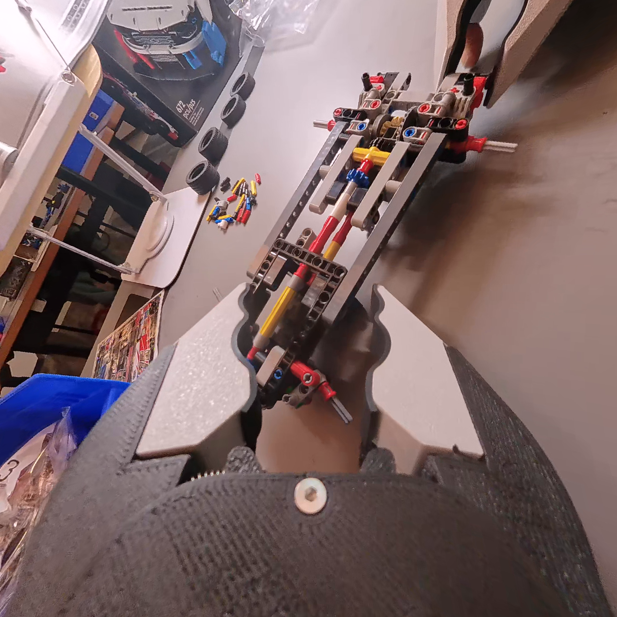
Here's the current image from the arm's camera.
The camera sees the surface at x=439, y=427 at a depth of 0.065 m.
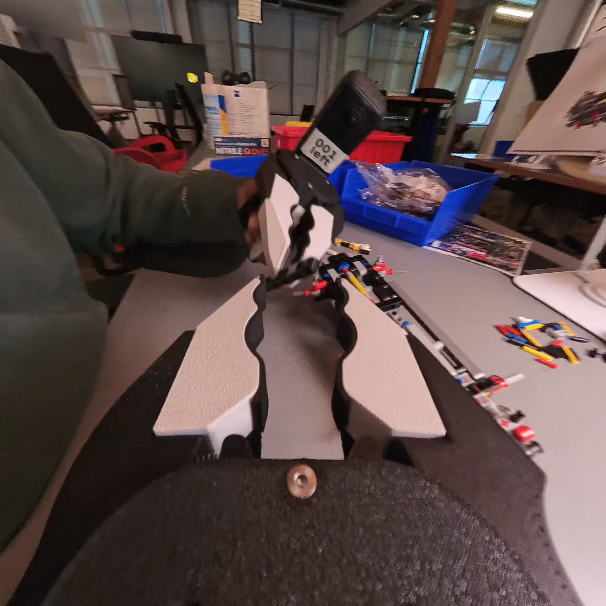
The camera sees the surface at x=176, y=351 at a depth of 0.085 m.
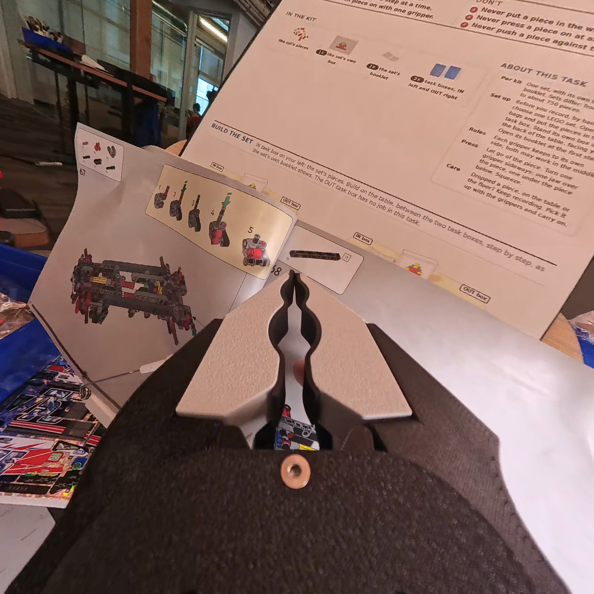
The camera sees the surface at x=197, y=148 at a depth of 0.208 m.
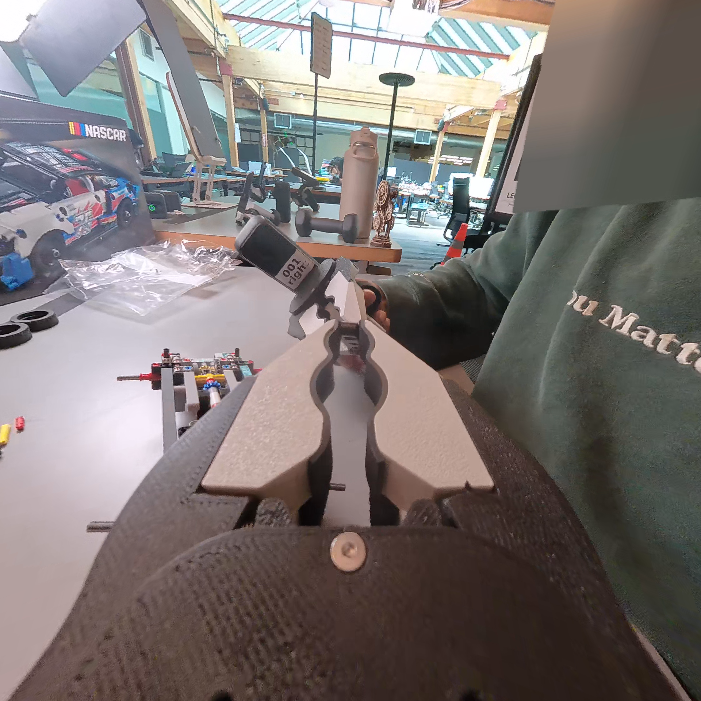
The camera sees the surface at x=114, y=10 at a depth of 0.405 m.
